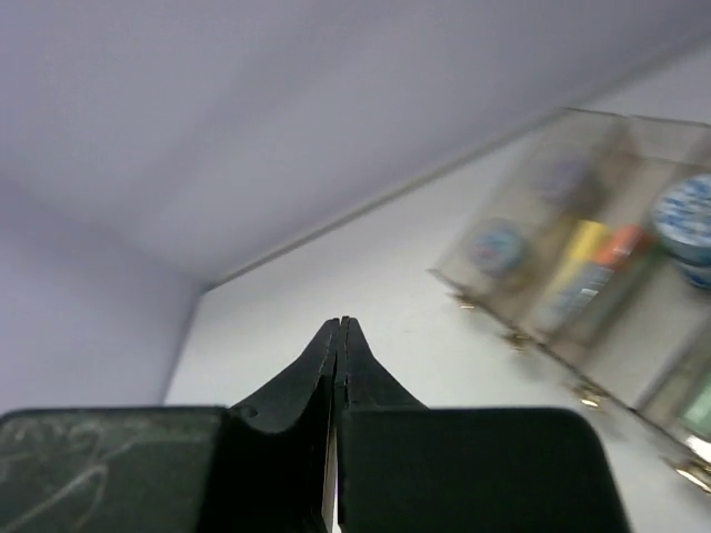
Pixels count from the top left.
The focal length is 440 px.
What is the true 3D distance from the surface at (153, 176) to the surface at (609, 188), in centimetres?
Roughly 74.6cm.

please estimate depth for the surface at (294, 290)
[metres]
0.793m, roughly.

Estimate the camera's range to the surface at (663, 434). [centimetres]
I'd say 32.1cm.

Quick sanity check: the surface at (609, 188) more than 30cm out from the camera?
Yes

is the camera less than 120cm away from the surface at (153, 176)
Yes

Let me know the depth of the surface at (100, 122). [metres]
0.721m from the camera.

